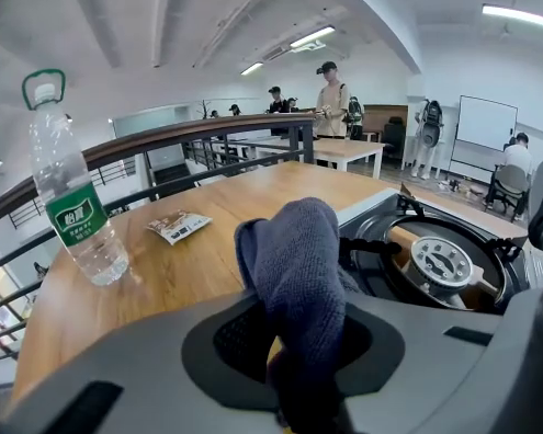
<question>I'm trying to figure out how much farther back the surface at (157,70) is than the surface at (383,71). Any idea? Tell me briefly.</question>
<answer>Roughly 72 cm farther from the camera.</answer>
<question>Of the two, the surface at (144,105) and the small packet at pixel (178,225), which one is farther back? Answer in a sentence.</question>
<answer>The surface at (144,105) is further.</answer>
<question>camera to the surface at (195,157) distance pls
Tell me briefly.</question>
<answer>About 403 cm from the camera.</answer>
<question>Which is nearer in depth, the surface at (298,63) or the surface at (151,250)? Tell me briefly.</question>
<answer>the surface at (151,250)</answer>
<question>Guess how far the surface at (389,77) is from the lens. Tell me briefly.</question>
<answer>Looks like 234 cm.</answer>
